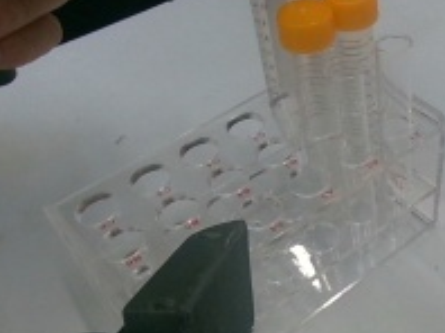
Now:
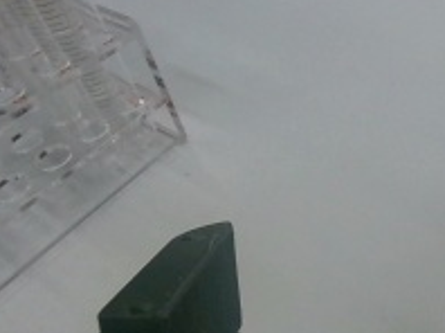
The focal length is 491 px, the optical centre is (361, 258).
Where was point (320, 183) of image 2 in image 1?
out of view
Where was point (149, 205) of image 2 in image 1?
[396, 299]
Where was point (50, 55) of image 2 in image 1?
[353, 141]
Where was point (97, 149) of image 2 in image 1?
[363, 236]
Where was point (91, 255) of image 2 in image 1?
out of view
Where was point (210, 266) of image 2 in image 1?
on the gripper
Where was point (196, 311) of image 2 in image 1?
on the gripper
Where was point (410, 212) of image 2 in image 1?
out of view
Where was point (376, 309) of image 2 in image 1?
out of view
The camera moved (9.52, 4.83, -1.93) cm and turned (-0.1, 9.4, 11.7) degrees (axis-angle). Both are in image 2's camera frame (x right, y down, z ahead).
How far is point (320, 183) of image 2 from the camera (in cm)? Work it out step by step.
Match in image 1: out of view, so can't triangulate
Depth ≈ 26.3 cm
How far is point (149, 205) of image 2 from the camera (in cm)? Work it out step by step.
Match in image 1: (396, 299)
Lens distortion: small
Corrected for the turn = (396, 299) rotated by (0.1, -9.4, -11.7) degrees = (323, 298)
Disparity in x = 323 - 149 = 174 px
Pixels from centre = 323 - 361 = -38 px
Depth = (focal length · move right - pixels from centre · move ahead) / disparity = (491 · 9.52 - (-38) · (-1.93)) / 174 = (4674.32 - 73.34) / 174 = 4600.98 / 174 = 26.4 cm
